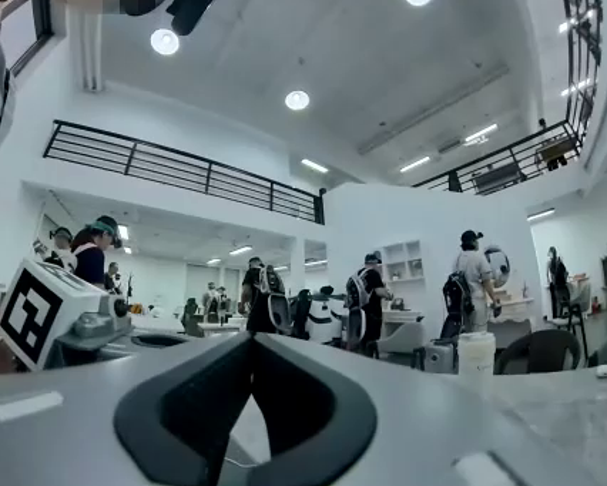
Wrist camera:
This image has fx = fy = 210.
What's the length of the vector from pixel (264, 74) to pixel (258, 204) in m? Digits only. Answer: 3.15
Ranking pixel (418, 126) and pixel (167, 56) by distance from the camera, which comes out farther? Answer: pixel (418, 126)
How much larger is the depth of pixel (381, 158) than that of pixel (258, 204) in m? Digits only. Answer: 2.98
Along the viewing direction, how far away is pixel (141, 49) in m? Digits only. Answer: 2.70
